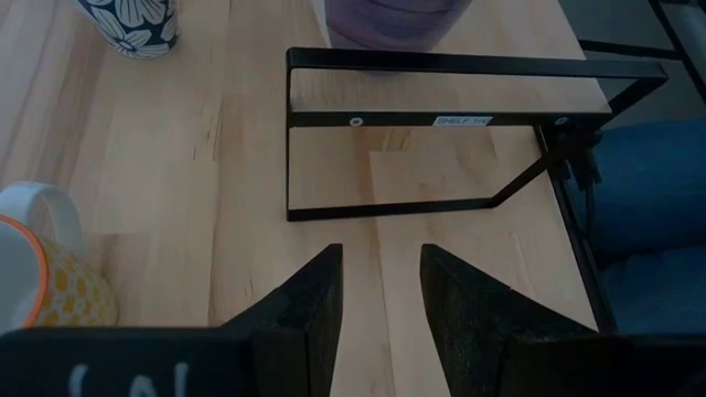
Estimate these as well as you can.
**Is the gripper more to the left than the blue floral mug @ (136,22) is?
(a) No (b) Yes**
a

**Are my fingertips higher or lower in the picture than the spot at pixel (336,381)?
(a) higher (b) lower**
a

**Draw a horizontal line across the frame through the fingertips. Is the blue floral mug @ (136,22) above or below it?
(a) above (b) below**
a

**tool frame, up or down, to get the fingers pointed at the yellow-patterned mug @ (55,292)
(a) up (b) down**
b

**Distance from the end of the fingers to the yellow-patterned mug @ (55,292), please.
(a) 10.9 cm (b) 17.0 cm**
b

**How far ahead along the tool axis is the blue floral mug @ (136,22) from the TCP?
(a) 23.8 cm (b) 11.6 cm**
a

